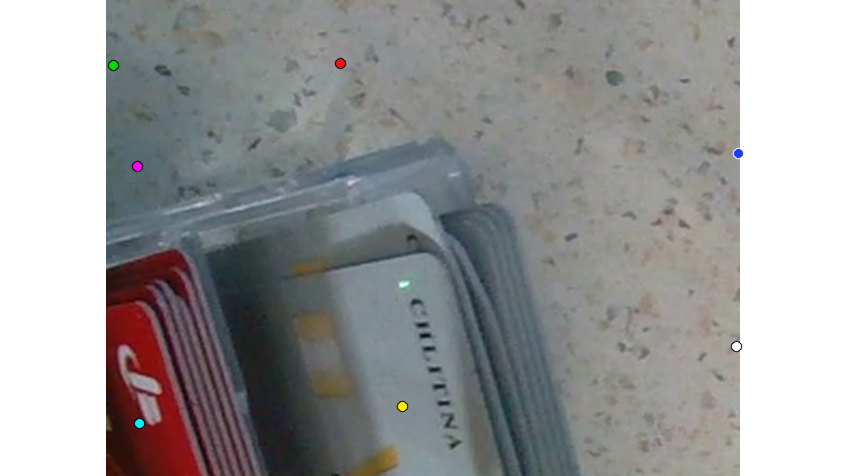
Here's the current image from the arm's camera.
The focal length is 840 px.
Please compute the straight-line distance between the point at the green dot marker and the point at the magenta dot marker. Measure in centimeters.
1.8
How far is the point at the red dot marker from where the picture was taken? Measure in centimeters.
16.1
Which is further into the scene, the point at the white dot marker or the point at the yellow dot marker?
point at the white dot marker
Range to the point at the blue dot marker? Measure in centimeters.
16.2
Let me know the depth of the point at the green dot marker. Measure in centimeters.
16.2
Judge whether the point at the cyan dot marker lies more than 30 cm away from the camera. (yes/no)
no
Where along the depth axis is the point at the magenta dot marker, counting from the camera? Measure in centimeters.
16.2
